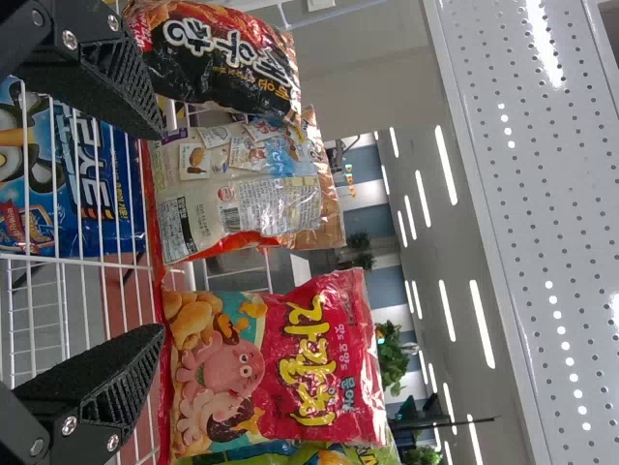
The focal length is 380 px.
deeper of the spot at (228, 168) and the spot at (126, 112): The spot at (228, 168).
